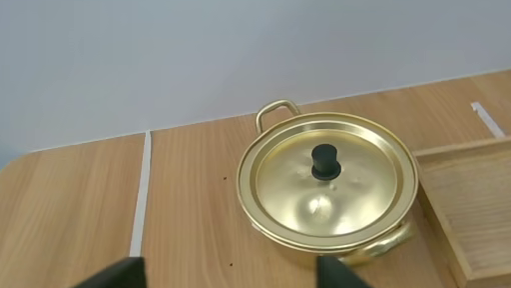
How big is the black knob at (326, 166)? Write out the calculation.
Physical size ≈ 3.3 cm
Endpoints: (326, 144), (326, 180)
Size in pixels = 180 - 144 = 36 px
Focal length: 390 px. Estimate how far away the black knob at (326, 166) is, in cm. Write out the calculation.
Depth = focal length · physical size / size in pixels = 390 · 3.3 / 36 = 35.8 cm
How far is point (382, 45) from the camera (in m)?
0.504
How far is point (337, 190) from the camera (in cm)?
35.2
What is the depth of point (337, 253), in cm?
32.0
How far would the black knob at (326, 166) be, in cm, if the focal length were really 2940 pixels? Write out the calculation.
Depth = focal length · physical size / size in pixels = 2940 · 3.3 / 36 = 269.5 cm
